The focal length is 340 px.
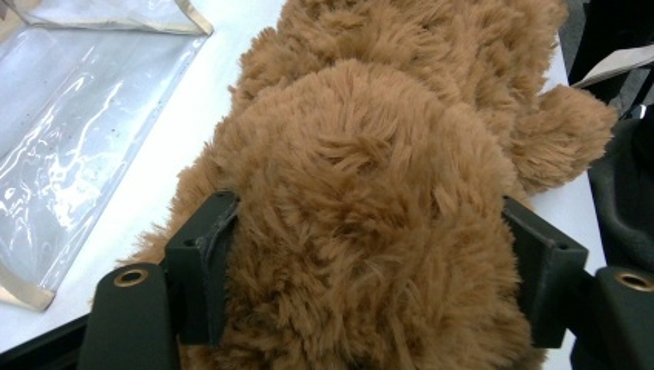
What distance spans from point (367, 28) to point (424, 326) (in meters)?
0.105

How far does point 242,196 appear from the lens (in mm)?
87

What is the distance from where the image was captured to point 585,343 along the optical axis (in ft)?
0.213

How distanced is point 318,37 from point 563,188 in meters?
0.169

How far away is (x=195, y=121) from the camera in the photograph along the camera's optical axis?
251 mm

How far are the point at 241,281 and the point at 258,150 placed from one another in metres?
0.033

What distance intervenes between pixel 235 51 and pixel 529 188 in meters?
0.243

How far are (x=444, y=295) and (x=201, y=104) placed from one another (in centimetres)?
24.0

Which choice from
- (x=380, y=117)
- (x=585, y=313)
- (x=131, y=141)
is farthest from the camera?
(x=131, y=141)

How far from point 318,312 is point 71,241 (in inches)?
8.45

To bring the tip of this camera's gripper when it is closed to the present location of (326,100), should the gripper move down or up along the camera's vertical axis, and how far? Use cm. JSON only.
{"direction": "up", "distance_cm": 2.9}

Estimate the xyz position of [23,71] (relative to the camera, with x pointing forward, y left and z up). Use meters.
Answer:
(0.299, 0.272, 0.102)

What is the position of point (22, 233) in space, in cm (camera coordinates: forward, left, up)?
(22.0, 20.1, -3.3)

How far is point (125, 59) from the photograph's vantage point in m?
0.294

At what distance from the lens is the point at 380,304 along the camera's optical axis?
2.83 inches

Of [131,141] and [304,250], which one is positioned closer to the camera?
[304,250]

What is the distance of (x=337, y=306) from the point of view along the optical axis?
2.86 inches

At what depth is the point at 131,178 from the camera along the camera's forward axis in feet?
0.762

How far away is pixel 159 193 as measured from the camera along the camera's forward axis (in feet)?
0.735

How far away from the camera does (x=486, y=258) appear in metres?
0.074

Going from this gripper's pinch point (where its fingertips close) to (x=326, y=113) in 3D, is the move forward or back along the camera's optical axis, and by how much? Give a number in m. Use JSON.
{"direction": "back", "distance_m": 0.024}

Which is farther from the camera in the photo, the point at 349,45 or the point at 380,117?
the point at 349,45

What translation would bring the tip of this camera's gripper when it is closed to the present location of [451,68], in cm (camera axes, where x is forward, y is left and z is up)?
(0.5, -3.3, 4.7)

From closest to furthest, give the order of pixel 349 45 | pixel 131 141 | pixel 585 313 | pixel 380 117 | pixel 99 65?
pixel 585 313 < pixel 380 117 < pixel 349 45 < pixel 131 141 < pixel 99 65

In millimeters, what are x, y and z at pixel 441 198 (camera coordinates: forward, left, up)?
(78, -27, -3)

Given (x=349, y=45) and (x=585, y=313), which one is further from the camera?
(x=349, y=45)

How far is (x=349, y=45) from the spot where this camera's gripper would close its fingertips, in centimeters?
5.9
